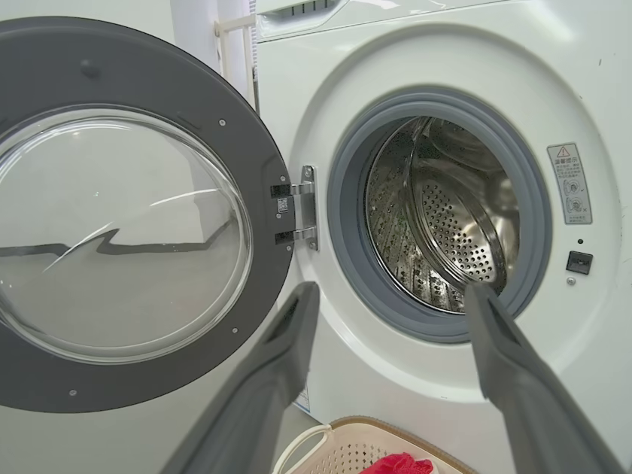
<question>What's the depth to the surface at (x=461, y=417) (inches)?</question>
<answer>19.0 in</answer>
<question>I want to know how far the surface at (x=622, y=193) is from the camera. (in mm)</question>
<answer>297 mm</answer>
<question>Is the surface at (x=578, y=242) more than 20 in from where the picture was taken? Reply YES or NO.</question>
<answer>NO</answer>
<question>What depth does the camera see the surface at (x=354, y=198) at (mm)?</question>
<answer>629 mm</answer>
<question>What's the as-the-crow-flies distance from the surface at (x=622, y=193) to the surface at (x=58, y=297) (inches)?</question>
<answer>24.0 in</answer>
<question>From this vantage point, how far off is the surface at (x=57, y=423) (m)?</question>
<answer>0.859 m</answer>
